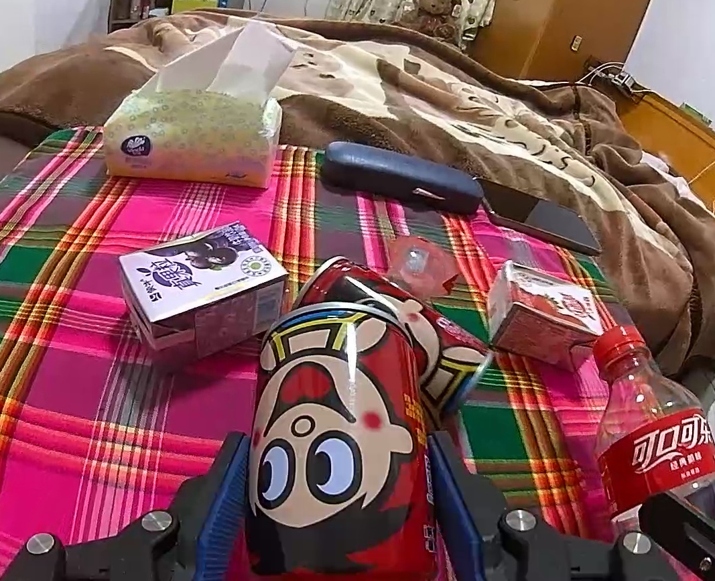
When you look at this photo, can you tell me which of the two, pixel (11, 378) or pixel (498, 185), is positioned farther away from the camera that took it? Return JSON.
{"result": "pixel (498, 185)"}
What's the distance from my viewpoint to the red can near (342, 467), in centimeters? A rough figure will do. Return JSON.
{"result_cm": 9}
What is the depth value of the purple carton near (202, 289), in centimeters? A rough figure will do. Return JSON.
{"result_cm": 17}
